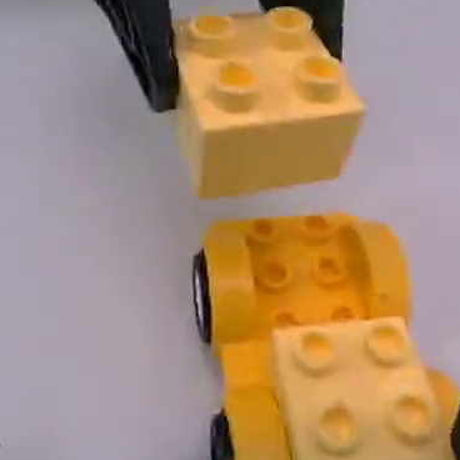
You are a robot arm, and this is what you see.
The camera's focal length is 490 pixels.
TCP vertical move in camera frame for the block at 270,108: up
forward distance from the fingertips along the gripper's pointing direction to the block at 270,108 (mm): 21
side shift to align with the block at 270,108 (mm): 8 to the right
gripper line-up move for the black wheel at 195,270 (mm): 8 to the left, then 2 up
